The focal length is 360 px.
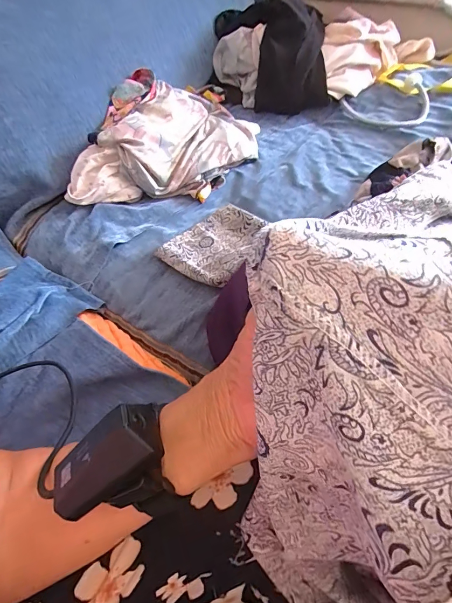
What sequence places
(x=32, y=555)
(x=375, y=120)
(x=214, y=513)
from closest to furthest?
(x=32, y=555), (x=214, y=513), (x=375, y=120)

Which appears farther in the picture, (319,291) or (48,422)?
(48,422)

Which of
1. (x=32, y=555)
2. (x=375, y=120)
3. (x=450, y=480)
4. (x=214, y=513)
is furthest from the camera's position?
(x=375, y=120)

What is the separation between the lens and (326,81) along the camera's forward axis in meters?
0.64

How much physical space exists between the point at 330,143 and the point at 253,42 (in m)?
0.26

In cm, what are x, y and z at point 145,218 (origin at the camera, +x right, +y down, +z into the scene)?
(-12.0, -12.3, 52.8)

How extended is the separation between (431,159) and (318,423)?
0.31 m

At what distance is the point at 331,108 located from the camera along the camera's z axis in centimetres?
66.5

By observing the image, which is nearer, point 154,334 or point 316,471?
point 316,471

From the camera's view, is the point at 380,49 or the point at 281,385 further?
the point at 380,49

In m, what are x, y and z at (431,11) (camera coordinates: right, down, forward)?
(0.380, -0.539, 0.697)

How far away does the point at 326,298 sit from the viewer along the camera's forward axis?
14.4cm

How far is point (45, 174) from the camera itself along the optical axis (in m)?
0.53

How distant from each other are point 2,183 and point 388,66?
2.304 ft

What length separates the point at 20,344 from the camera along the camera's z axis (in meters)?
0.43

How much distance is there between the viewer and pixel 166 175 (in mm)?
540

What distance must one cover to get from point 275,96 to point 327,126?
110 millimetres

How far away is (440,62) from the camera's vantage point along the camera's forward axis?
71.0 centimetres

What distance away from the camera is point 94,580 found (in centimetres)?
26.4

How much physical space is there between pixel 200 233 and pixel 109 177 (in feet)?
0.53

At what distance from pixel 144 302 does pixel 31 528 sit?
0.28 m

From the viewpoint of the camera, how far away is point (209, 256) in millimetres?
482

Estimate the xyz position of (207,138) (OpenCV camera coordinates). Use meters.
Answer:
(-0.031, -0.258, 0.570)
